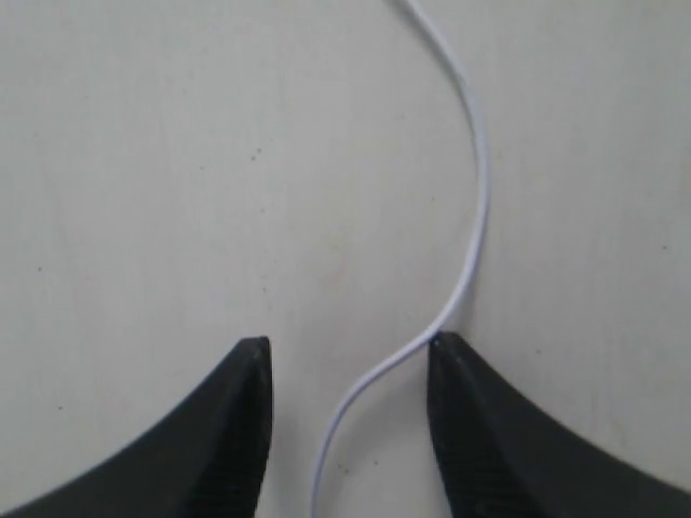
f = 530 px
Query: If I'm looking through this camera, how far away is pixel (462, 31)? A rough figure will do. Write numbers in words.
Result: one hundred nineteen millimetres
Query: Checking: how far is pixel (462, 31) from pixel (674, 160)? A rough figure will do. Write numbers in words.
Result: fifty-two millimetres
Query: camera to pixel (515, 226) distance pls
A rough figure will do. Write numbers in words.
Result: one hundred twenty-three millimetres
